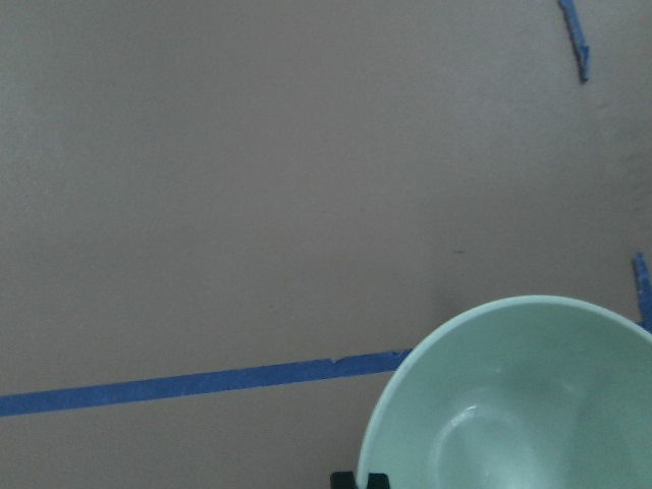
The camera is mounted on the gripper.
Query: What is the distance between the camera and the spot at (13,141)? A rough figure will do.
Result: 0.26 m, roughly.
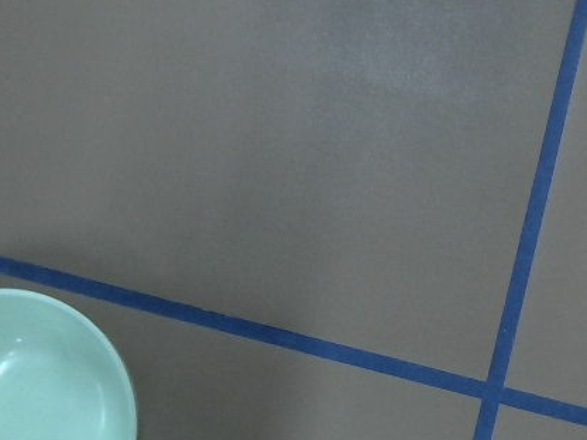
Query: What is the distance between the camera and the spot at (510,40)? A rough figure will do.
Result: 0.39 m, roughly.
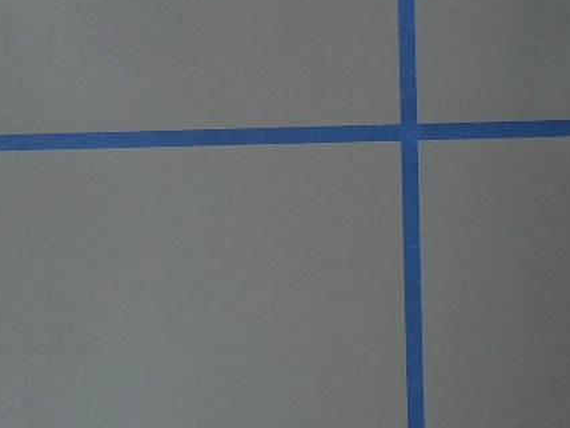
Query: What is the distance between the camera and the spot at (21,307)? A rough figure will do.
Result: 0.39 m, roughly.
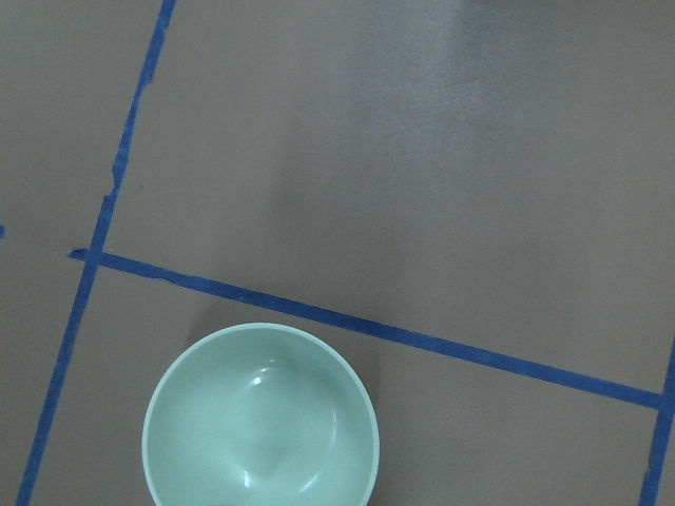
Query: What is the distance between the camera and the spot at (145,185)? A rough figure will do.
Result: 0.35 m, roughly.
